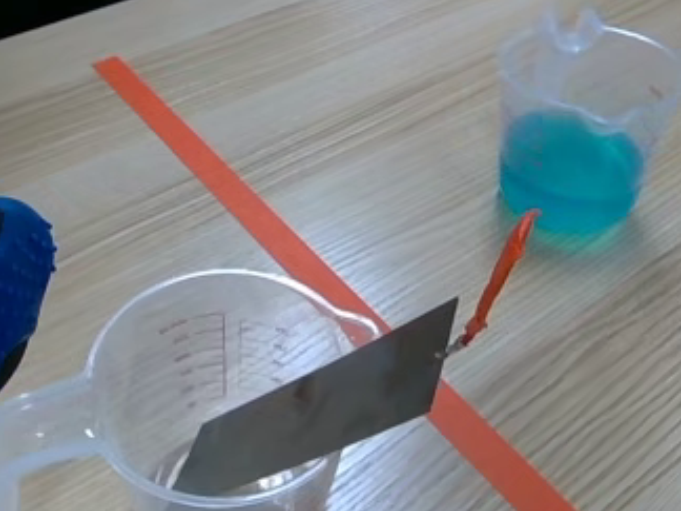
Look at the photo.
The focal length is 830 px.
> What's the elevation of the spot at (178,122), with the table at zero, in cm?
0.0 cm.
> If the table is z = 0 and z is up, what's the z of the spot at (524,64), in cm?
7.1 cm.
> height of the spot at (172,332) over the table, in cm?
6.7 cm.
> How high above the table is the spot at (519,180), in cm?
3.1 cm.
